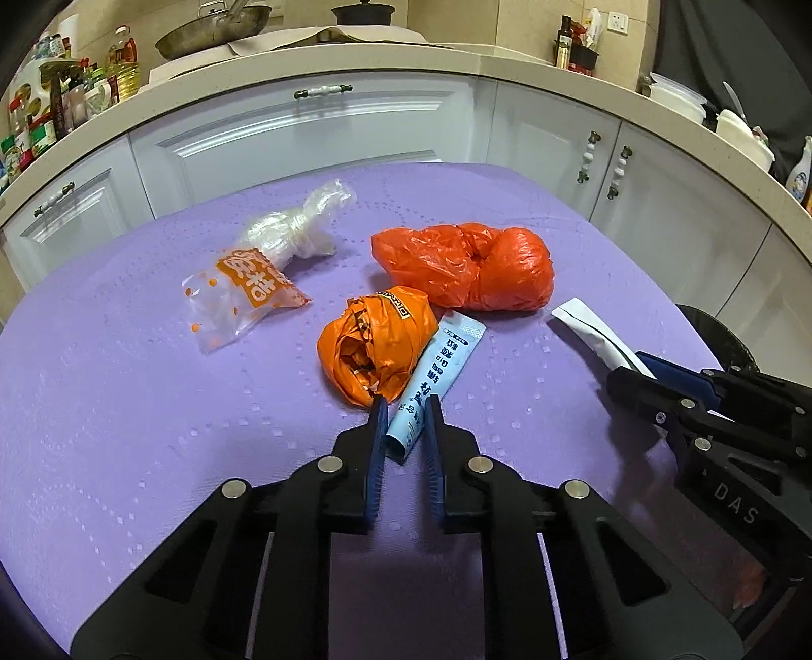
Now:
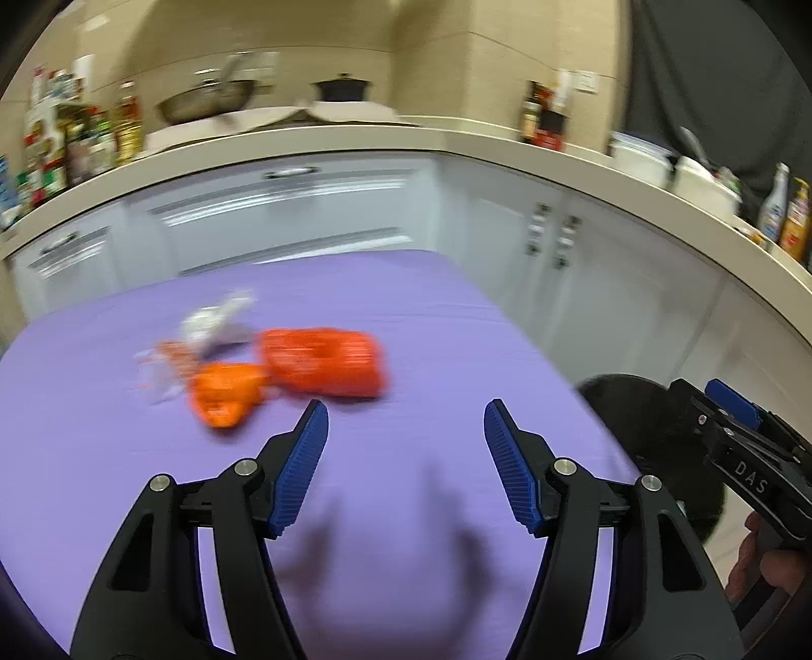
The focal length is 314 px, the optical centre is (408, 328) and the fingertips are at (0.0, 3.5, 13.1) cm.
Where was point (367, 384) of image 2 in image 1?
[536, 292]
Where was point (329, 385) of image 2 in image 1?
[489, 295]
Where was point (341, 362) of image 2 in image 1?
[503, 264]
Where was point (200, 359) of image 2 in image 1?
[278, 277]
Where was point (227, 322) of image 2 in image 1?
[314, 225]
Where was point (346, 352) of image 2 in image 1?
[509, 251]
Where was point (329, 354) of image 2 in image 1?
[486, 255]
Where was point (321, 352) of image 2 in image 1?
[476, 252]
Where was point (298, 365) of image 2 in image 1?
[449, 271]
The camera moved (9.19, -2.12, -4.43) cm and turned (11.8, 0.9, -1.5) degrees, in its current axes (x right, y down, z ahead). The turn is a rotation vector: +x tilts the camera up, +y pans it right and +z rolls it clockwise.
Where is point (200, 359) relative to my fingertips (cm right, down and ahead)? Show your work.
Same point in image 1: (278, 277)
Lens distortion: too large to triangulate
Estimated depth ~ 20.5 cm
Right of the camera ~ -16.3 cm
Down from the camera ~ 2.4 cm
Offset = (right, down, depth) - fingertips = (-16.3, 2.4, 20.5) - (0.0, 3.5, 13.1) = (-16.3, -1.1, 7.4) cm
Between the fingers? no
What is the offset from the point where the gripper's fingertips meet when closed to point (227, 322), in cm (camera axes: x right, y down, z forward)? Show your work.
Same point in image 1: (314, 225)
Lens distortion: too large to triangulate
Estimated depth ~ 22.8 cm
Right of the camera ~ -15.0 cm
Down from the camera ~ -0.5 cm
Offset = (right, down, depth) - fingertips = (-15.0, -0.5, 22.8) - (0.0, 3.5, 13.1) = (-15.0, -4.0, 9.7) cm
Between the fingers? no
